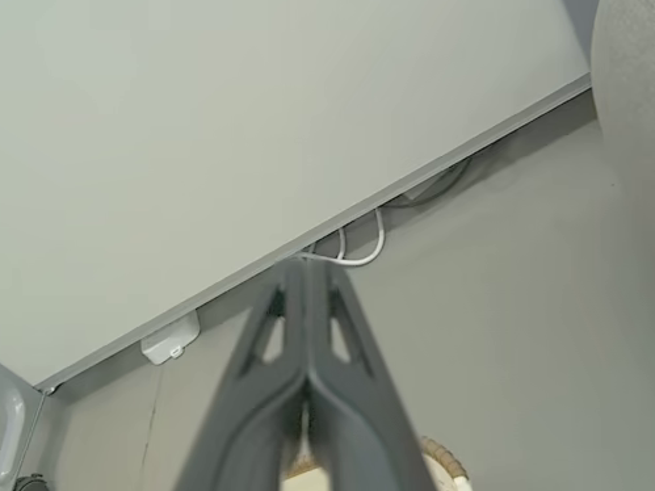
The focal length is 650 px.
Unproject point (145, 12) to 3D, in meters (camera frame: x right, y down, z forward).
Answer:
(-0.194, -0.247, 0.674)

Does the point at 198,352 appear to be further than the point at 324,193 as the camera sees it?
Yes

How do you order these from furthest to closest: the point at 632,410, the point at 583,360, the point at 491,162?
1. the point at 491,162
2. the point at 583,360
3. the point at 632,410

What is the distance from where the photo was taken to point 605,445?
21.85 inches

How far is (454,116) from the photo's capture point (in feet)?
2.592

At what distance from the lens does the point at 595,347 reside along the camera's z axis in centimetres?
62.2

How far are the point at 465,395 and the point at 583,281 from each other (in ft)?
0.572

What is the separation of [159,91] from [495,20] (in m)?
0.388

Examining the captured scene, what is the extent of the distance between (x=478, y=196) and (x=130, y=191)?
1.485ft

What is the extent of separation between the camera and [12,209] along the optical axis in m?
0.802

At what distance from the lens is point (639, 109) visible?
37.8cm

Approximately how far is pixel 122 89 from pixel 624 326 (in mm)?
587

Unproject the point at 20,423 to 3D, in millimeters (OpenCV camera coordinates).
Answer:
(-464, 269, 950)

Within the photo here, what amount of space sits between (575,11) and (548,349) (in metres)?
0.380

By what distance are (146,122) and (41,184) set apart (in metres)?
0.161

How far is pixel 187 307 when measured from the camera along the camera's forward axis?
93.3 cm

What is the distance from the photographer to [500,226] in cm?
80.1

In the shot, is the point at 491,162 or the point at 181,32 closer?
the point at 181,32

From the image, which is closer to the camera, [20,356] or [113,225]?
[113,225]

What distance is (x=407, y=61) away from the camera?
29.06 inches

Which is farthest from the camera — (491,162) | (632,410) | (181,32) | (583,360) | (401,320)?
(491,162)

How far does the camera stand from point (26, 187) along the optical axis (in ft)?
2.577

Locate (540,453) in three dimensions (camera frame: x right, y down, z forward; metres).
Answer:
(0.192, 0.188, 0.582)
